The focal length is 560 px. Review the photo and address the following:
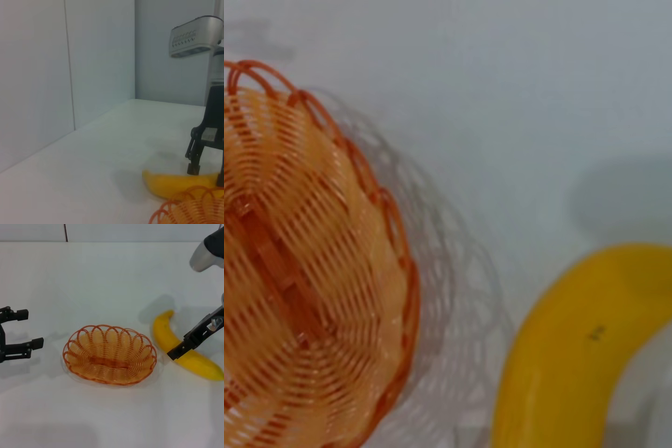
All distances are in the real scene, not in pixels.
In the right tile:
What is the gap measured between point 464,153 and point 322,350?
0.345ft

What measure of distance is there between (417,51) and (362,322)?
5.35 inches

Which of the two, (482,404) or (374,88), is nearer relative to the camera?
(482,404)

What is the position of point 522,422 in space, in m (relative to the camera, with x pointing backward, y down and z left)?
(-0.187, 0.065, -0.024)

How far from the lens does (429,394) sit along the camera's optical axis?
22.5 cm

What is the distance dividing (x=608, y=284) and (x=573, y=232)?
0.132ft

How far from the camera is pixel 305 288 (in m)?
0.243

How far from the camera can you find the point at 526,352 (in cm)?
19.4

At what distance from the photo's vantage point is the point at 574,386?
0.637 ft

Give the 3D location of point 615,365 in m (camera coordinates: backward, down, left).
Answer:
(-0.206, 0.051, -0.060)

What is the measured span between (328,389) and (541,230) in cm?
10.7

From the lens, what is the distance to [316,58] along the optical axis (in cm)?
29.0

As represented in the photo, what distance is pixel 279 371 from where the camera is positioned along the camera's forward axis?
23.1cm

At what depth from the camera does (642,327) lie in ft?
0.669

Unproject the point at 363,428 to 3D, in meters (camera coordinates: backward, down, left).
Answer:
(-0.185, 0.067, 0.028)

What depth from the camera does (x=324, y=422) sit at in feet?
0.694

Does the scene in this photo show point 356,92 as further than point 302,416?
Yes

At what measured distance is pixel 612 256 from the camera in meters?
0.204

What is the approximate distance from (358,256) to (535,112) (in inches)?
3.99
